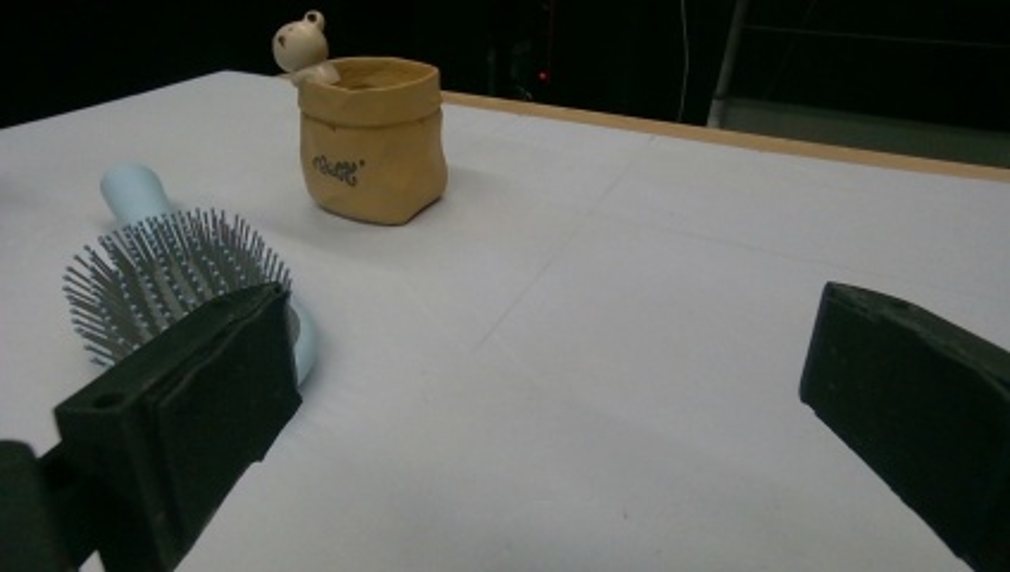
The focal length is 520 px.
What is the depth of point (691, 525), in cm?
14.7
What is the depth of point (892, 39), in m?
1.351
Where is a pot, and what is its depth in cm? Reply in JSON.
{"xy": [372, 139], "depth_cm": 26.5}
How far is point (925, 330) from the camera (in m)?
0.063
